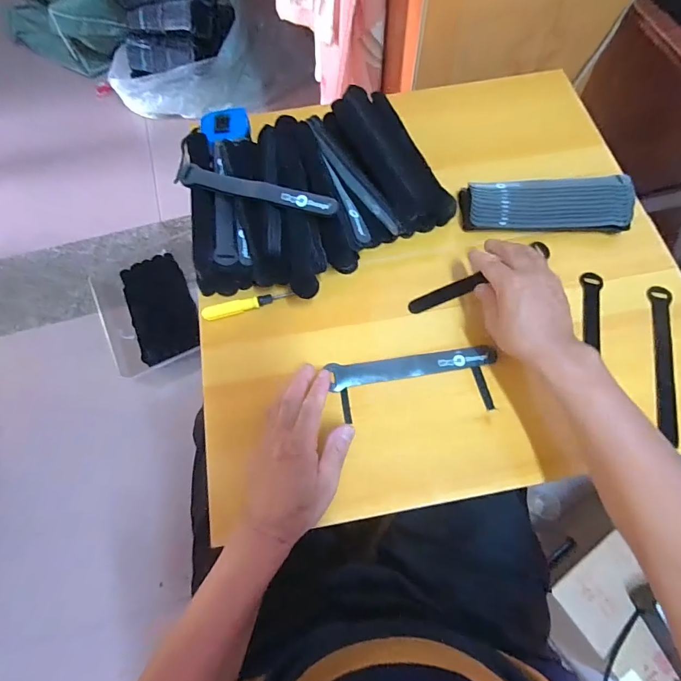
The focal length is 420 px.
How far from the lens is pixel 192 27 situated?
117.1cm

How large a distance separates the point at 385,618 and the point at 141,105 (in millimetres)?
1461

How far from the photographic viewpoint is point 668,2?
664 millimetres

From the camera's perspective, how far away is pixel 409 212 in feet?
1.65

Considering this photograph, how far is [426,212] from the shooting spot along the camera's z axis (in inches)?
20.07

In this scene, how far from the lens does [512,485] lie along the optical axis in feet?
1.40

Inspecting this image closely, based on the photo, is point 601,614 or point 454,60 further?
point 454,60

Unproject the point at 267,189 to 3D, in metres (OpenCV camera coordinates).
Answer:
(-0.084, -0.174, 0.479)

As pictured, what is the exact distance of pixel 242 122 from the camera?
59.8 cm

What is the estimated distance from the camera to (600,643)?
1.974 ft

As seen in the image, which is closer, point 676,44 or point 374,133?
point 374,133

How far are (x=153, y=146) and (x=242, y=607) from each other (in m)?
1.37

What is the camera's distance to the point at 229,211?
50.8 centimetres

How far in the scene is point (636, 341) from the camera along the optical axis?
0.48 metres

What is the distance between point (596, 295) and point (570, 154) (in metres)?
0.23

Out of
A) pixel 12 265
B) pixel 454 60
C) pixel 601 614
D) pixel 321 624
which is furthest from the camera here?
pixel 12 265

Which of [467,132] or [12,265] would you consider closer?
[467,132]

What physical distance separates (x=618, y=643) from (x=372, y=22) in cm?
106.1

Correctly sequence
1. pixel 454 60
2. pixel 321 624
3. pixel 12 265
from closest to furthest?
1. pixel 321 624
2. pixel 454 60
3. pixel 12 265

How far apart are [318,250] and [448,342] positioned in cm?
18.6

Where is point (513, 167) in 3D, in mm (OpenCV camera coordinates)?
(258, -258, 623)

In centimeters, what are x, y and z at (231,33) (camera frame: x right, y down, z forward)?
(-34.8, -98.2, 133.4)

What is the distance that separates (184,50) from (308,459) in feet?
4.47
